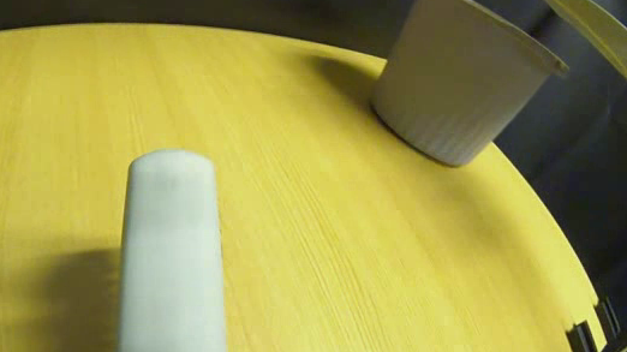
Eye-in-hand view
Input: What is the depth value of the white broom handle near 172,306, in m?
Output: 0.100 meters
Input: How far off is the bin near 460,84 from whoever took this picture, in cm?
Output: 43.9 centimeters
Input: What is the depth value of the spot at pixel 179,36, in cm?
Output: 50.2 centimeters
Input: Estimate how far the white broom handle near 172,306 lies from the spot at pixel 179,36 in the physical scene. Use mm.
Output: 505 millimeters
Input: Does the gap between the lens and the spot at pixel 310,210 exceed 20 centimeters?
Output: yes
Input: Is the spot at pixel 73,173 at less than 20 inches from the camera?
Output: yes
